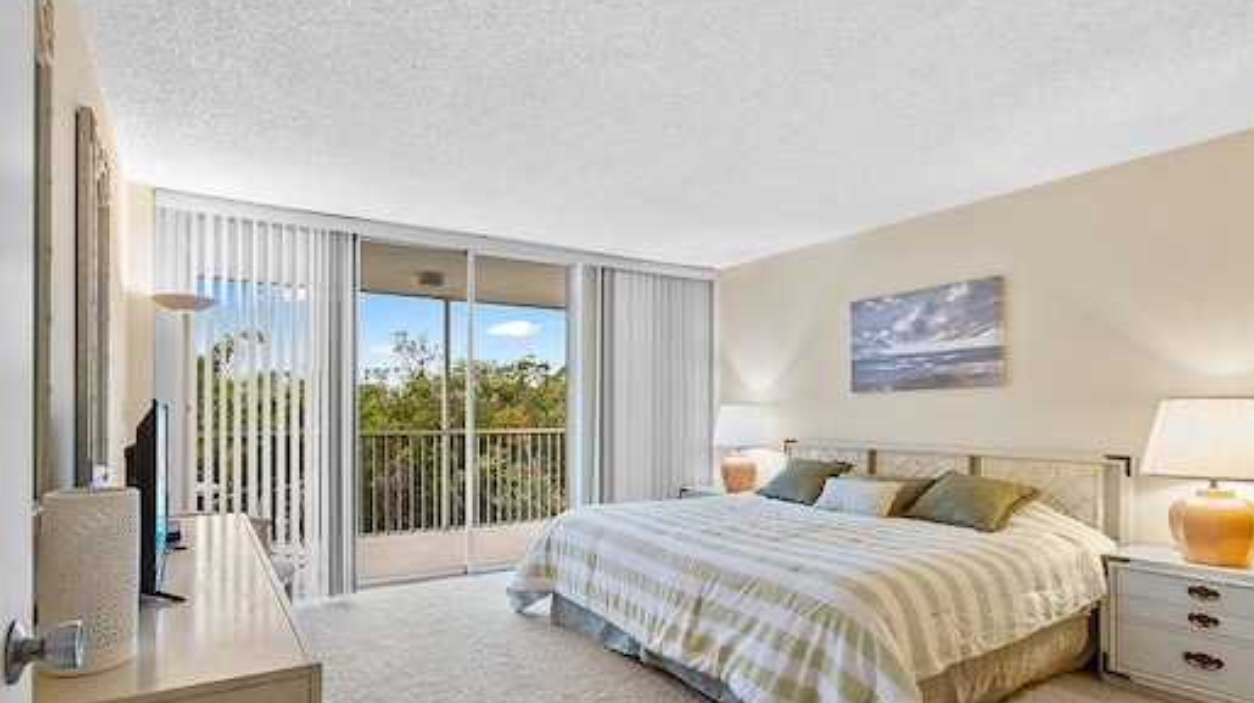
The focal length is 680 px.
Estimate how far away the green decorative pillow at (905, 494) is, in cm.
381.8
